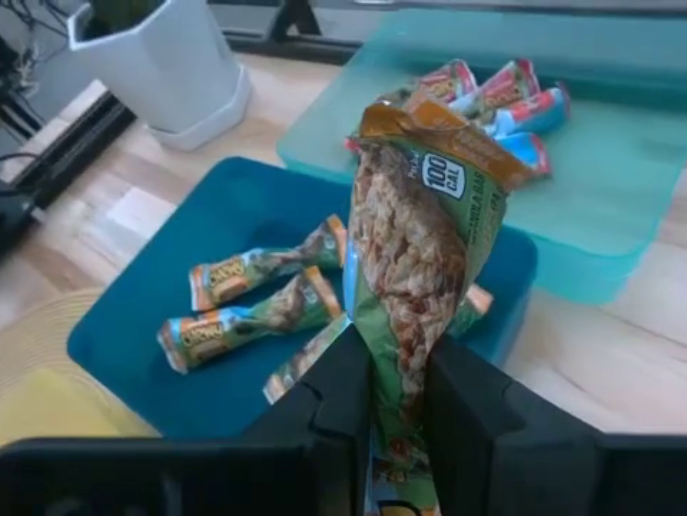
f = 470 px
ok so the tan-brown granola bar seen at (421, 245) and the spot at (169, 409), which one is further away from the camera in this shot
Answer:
spot at (169, 409)
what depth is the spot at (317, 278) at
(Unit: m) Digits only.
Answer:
0.314
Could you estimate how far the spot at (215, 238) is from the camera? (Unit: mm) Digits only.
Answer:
384
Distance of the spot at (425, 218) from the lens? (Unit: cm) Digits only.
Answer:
8.9
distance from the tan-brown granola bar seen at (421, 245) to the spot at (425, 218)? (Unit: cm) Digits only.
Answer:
0.5
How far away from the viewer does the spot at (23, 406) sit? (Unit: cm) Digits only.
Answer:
38.3
